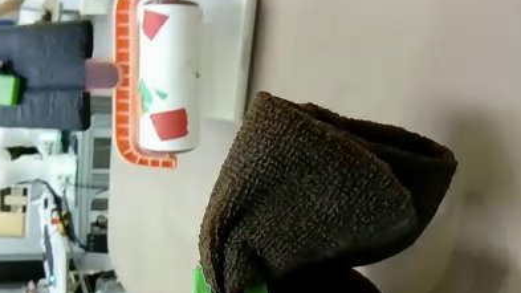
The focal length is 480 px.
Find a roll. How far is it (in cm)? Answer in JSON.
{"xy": [169, 21], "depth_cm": 31.9}
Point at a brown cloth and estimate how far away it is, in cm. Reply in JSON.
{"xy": [322, 194], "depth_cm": 12.1}
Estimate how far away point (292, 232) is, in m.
0.123
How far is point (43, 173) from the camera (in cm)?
207.5
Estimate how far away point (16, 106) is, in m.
0.359
